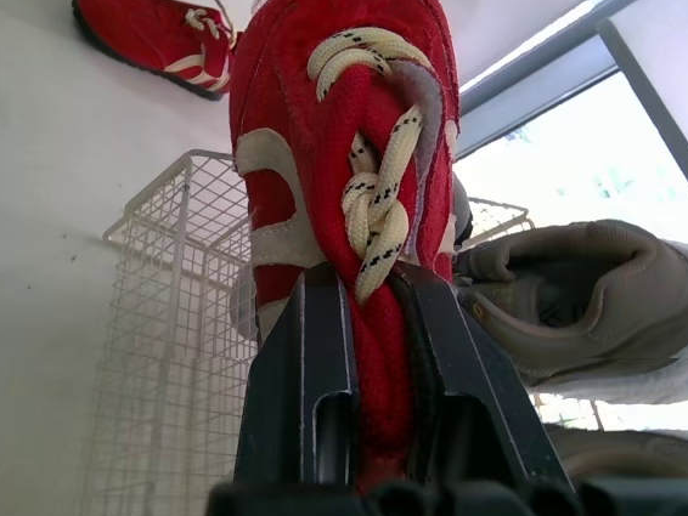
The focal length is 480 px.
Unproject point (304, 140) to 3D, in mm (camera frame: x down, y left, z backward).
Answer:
(-23, 8, -92)

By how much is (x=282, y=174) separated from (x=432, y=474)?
6.9 centimetres

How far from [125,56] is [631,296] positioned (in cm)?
39.1

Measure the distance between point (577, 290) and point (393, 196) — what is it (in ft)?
0.56

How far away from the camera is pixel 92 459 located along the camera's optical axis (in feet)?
0.85

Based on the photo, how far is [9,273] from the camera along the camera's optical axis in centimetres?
26.7

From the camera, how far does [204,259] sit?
1.115 feet

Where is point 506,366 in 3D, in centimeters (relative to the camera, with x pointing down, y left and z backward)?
(1.5, -2.2, -6.6)

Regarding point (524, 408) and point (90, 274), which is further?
point (90, 274)

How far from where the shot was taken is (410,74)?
90 millimetres

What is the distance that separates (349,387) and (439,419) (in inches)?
0.51

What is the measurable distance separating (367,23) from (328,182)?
4.6cm

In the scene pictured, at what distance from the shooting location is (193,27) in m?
0.40

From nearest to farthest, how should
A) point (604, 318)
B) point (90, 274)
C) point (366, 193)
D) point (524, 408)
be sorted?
point (524, 408) < point (366, 193) < point (604, 318) < point (90, 274)

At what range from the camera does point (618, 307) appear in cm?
20.2

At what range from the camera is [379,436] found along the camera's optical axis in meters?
0.07

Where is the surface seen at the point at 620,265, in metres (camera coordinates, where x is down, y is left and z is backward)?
(0.003, -0.118, -0.207)

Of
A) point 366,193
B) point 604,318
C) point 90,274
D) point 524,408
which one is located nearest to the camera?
point 524,408

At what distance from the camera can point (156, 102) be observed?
0.42 m

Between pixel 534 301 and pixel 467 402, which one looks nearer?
pixel 467 402

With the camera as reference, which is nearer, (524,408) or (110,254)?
(524,408)

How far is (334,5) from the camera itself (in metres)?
0.11
